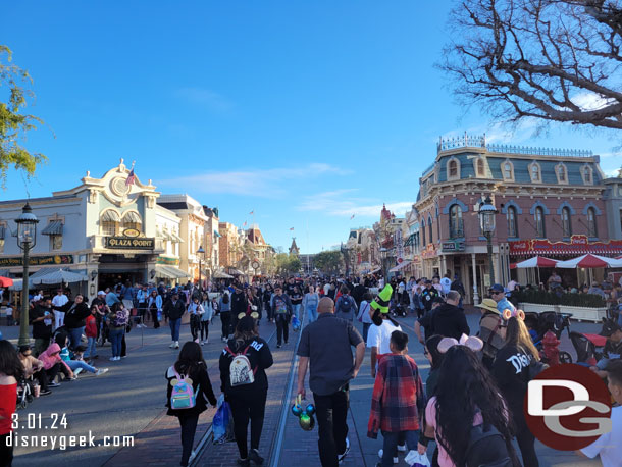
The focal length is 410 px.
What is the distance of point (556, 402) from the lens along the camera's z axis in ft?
10.9

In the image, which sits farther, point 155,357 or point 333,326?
point 155,357

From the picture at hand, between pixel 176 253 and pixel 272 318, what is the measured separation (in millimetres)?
23943

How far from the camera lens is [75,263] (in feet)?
102

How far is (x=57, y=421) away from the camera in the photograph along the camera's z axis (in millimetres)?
6461

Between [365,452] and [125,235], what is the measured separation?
31.6 metres

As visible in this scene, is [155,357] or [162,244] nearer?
[155,357]

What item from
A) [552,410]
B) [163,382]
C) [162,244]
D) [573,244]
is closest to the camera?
[552,410]

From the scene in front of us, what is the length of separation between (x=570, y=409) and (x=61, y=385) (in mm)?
9467

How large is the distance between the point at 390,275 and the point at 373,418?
164 ft

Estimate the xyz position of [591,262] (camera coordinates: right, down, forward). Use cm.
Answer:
(1344, 139, 1977)

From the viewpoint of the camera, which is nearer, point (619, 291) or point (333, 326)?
point (333, 326)

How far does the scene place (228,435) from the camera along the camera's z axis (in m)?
4.89

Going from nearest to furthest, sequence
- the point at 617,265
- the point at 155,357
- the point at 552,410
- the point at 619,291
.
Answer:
1. the point at 552,410
2. the point at 155,357
3. the point at 619,291
4. the point at 617,265

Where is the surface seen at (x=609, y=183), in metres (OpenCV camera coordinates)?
(22.67, -3.84, 31.39)

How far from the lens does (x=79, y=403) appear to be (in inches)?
291

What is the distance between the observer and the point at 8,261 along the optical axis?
32781 millimetres

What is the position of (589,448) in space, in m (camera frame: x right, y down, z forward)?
(1.70, 1.31, 2.51)

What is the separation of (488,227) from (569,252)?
19092mm

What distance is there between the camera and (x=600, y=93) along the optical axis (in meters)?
9.02

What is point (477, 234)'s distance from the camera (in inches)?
1112

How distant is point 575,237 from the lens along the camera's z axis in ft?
95.7

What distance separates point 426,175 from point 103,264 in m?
26.7
